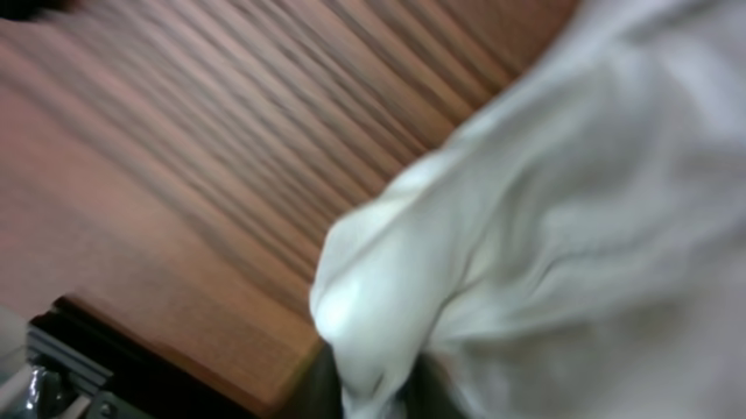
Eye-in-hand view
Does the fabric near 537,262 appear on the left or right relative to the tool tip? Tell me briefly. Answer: Should be right.
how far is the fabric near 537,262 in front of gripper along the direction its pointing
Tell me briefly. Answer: Around 1.9cm to go.
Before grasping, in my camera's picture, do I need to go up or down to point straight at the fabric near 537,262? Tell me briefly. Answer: Move up in the image.
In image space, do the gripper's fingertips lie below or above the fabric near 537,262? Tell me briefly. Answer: In the frame, the gripper's fingertips are below the fabric near 537,262.
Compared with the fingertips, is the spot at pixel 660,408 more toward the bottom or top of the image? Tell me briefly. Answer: The spot at pixel 660,408 is nearer the bottom of the image than the fingertips.
